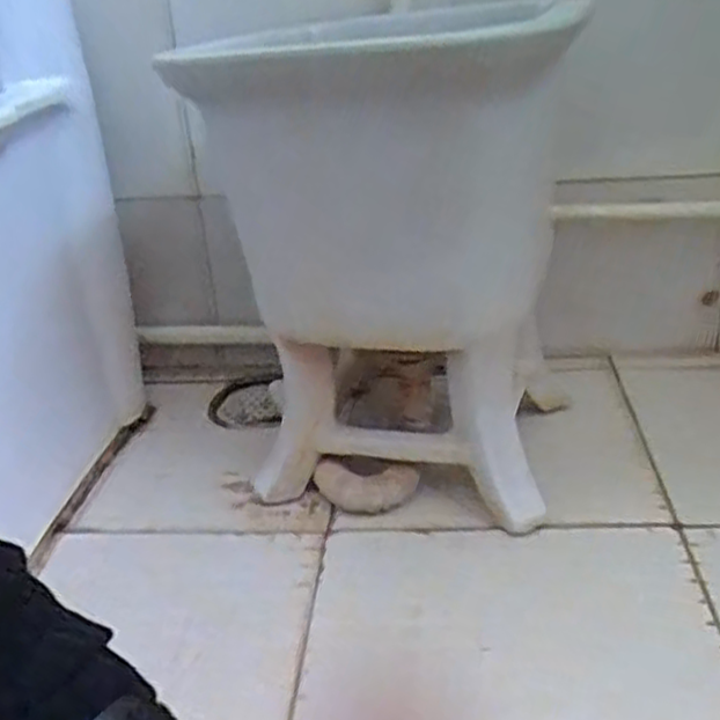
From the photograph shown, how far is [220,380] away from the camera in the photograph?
1.085 m

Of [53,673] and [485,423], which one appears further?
[485,423]

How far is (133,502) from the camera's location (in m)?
0.852

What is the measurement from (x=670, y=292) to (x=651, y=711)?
547 millimetres

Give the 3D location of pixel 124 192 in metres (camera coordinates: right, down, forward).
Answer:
(-0.312, -0.221, 1.107)

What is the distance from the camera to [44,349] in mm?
910

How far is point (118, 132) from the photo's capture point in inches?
42.73

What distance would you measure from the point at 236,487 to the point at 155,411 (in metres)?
0.212

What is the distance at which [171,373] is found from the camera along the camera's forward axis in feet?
3.625

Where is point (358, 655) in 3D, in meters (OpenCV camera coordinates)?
(-0.001, 0.232, 0.646)

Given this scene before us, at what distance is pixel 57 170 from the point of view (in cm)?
87.6

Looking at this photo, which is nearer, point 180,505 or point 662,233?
point 180,505

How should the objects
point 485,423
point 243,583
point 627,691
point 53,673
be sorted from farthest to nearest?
1. point 485,423
2. point 243,583
3. point 627,691
4. point 53,673

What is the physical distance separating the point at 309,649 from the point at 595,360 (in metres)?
0.549

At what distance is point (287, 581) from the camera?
2.360ft

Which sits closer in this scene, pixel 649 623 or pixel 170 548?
pixel 649 623

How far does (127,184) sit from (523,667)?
79.8cm

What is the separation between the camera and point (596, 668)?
62.2 cm

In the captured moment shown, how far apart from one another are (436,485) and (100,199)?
1.550 feet

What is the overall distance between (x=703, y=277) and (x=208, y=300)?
2.036 ft

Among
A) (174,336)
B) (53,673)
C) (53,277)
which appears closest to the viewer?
(53,673)

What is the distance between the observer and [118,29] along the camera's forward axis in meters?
1.031

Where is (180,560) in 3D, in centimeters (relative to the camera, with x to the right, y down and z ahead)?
(-16.4, 18.3, 75.2)
